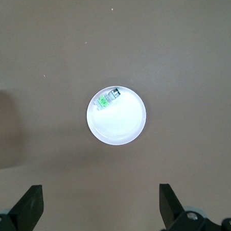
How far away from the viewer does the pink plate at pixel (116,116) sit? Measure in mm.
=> 630mm from the camera.
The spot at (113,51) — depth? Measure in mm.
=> I'd estimate 614mm.
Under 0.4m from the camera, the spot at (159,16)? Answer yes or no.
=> No.
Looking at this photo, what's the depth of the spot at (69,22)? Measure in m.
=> I'd estimate 0.608m.
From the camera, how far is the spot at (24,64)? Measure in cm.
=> About 62.2cm.
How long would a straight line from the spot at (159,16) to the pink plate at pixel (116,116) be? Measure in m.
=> I'd say 0.332m.
